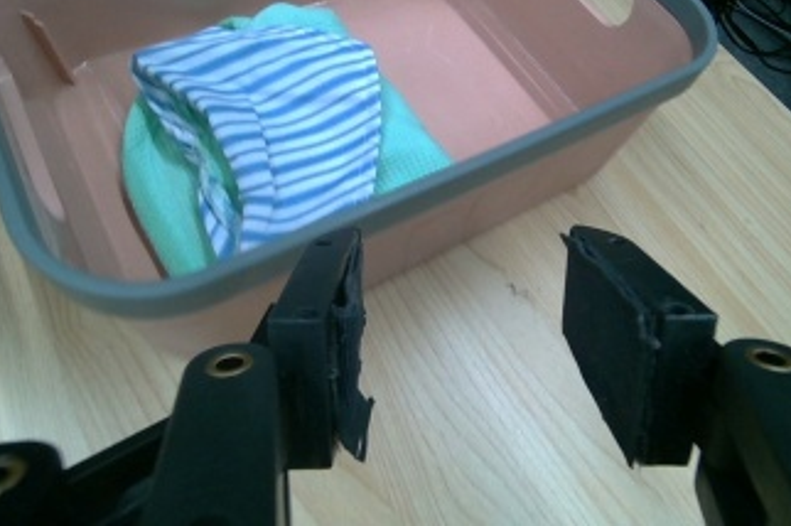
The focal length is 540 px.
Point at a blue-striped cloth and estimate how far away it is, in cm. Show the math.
Pixel: (266, 92)
Edge pixels: (184, 153), (377, 73)
Size in pixels = √((377 - 184)² + (153 - 73)²) = 209 px
Real size ≈ 9.4 cm
Depth = focal length · real size / size in pixels = 540 · 9.4 / 209 = 24.3 cm
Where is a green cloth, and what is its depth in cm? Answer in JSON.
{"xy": [158, 173], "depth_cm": 23.7}
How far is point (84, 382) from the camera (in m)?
0.202
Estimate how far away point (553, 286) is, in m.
0.256
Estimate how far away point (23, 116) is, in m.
0.192
